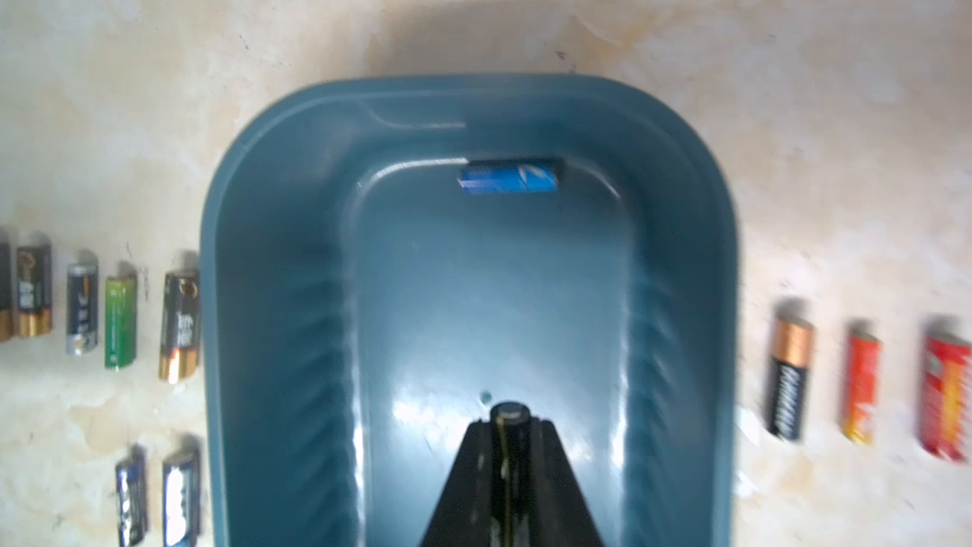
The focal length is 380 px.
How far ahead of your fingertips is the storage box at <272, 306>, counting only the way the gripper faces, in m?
0.053
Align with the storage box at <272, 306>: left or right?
left
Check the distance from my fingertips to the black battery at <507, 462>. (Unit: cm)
1.3
